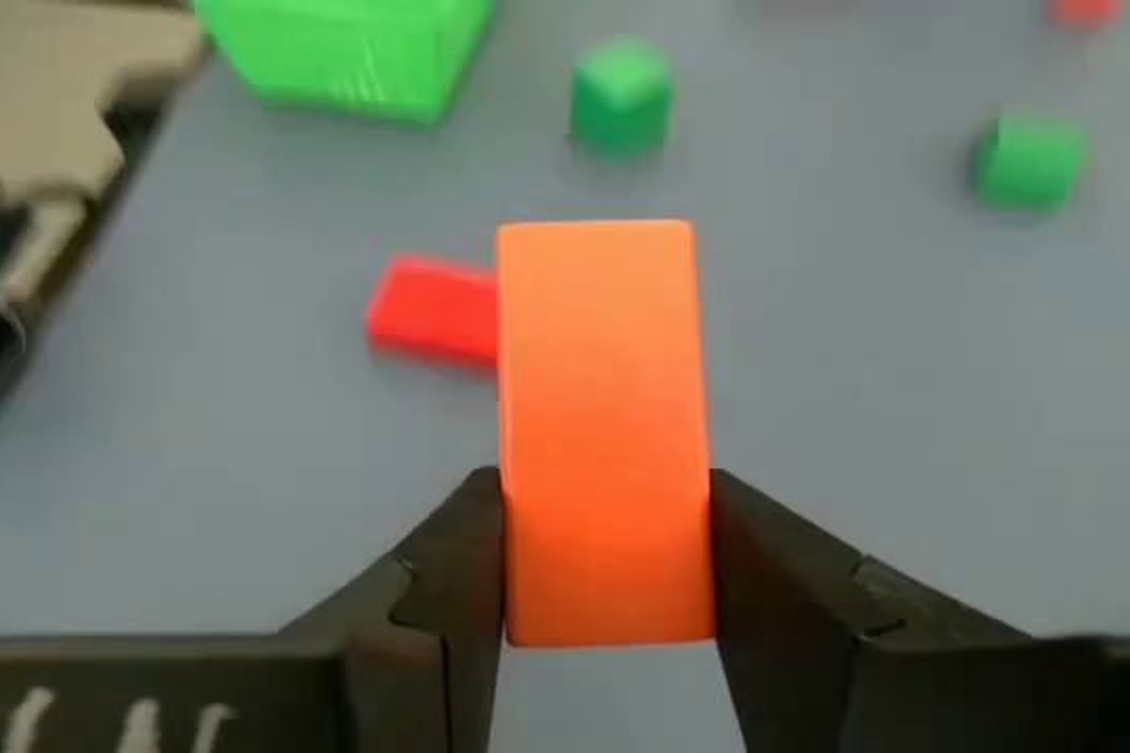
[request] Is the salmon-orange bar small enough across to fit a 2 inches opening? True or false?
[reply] True
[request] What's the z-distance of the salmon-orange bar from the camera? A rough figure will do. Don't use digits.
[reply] Four inches
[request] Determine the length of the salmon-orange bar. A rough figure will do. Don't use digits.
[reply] Two inches
